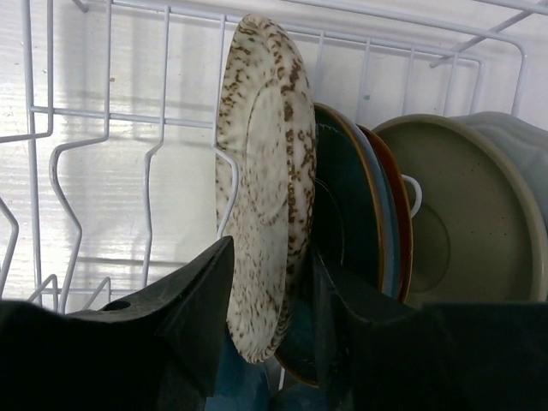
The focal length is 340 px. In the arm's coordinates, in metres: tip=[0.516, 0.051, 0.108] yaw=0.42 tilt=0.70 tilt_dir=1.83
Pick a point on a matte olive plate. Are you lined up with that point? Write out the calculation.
Matte olive plate: pixel (480, 240)
Where the gripper would land if it went straight down: (265, 235)
Gap right in the picture ≈ 0.095 m
Gap up in the picture ≈ 0.001 m
Picture right, in the arm's axes = (cos(yaw), sin(yaw)) = (cos(0.42), sin(0.42)) = (0.913, 0.408)
Picture up, in the arm's axes = (-sin(yaw), cos(yaw)) = (-0.408, 0.913)
Move = gap right × picture right + gap up × picture up = 0.095 × (0.913, 0.408) + 0.001 × (-0.408, 0.913) = (0.086, 0.040) m
Target = tip + move = (0.516, 0.051) + (0.086, 0.040) = (0.602, 0.091) m
Length of the move = √(0.086² + 0.040²) = 0.095 m
Lined up (within 0.02 m)? 0.095 ≥ 0.02, so no
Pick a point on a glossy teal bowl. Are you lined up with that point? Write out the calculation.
Glossy teal bowl: pixel (354, 227)
Where the gripper would land if it went straight down: (265, 235)
Gap right in the picture ≈ 0.033 m
Gap up in the picture ≈ 0.012 m
Picture right, in the arm's axes = (cos(yaw), sin(yaw)) = (cos(0.42), sin(0.42)) = (0.913, 0.408)
Picture up, in the arm's axes = (-sin(yaw), cos(yaw)) = (-0.408, 0.913)
Move = gap right × picture right + gap up × picture up = 0.033 × (0.913, 0.408) + 0.012 × (-0.408, 0.913) = (0.025, 0.024) m
Target = tip + move = (0.516, 0.051) + (0.025, 0.024) = (0.541, 0.075) m
Length of the move = √(0.025² + 0.024²) = 0.035 m
Lined up (within 0.02 m)? 0.035 ≥ 0.02, so no
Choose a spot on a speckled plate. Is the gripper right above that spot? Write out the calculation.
Speckled plate: pixel (265, 124)
Where the gripper would land if it went straight down: (265, 235)
Gap right in the picture ≈ 0.001 m
Gap up in the picture ≈ 0.053 m
Picture right, in the arm's axes = (cos(yaw), sin(yaw)) = (cos(0.42), sin(0.42)) = (0.913, 0.408)
Picture up, in the arm's axes = (-sin(yaw), cos(yaw)) = (-0.408, 0.913)
Move = gap right × picture right + gap up × picture up = 0.001 × (0.913, 0.408) + 0.053 × (-0.408, 0.913) = (-0.021, 0.049) m
Target = tip + move = (0.516, 0.051) + (-0.021, 0.049) = (0.495, 0.100) m
Length of the move = √((-0.021)² + 0.049²) = 0.053 m
Lined up (within 0.02 m)? 0.053 ≥ 0.02, so no
